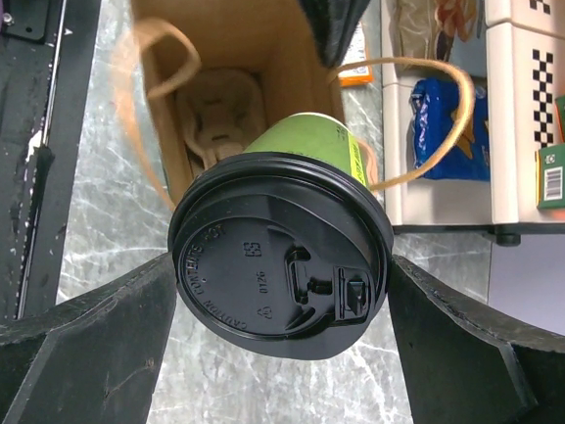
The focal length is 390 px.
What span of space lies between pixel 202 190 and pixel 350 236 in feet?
0.172

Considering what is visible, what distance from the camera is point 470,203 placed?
0.665m

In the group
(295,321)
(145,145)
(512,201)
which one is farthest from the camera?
(145,145)

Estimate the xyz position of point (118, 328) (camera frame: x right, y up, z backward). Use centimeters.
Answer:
(-4.3, -3.0, -10.1)

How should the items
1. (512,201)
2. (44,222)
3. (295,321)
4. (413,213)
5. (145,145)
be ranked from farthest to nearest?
(413,213) > (145,145) > (44,222) > (512,201) > (295,321)

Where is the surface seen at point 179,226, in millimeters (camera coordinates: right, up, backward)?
(-37, -5, -141)

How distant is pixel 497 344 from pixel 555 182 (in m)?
0.443

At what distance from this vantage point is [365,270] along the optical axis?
127mm

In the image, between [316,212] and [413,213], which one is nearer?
[316,212]

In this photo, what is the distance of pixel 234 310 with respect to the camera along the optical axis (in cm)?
15.2

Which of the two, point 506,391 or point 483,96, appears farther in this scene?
point 483,96

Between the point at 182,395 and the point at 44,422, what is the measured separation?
1.587 feet

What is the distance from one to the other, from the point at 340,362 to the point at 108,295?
55.0cm

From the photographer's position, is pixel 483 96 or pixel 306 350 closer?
pixel 306 350

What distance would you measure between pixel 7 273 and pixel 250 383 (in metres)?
0.331

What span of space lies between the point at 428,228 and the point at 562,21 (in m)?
0.319

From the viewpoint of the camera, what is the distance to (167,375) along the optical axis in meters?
0.499

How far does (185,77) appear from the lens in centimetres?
46.9

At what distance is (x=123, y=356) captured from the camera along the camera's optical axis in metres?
0.104

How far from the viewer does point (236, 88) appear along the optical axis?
50.4cm

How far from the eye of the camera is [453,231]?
58.4 centimetres

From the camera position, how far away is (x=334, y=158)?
0.159m

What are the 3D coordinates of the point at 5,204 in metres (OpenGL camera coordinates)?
(-0.314, 0.009, -0.443)
